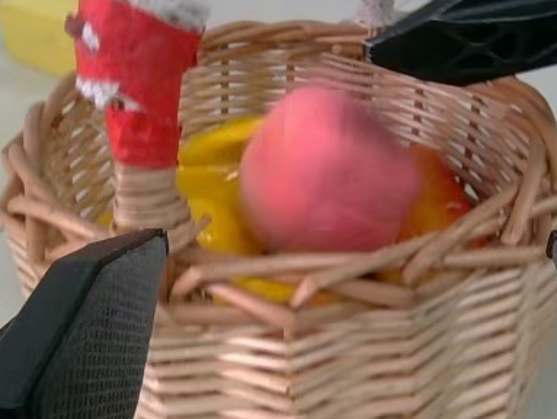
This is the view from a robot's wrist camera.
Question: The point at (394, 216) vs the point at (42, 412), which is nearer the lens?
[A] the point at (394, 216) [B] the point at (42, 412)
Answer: [B] the point at (42, 412)

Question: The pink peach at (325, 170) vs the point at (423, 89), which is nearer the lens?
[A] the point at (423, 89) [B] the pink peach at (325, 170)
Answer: [B] the pink peach at (325, 170)

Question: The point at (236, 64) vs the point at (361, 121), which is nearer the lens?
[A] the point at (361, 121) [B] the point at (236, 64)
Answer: [A] the point at (361, 121)

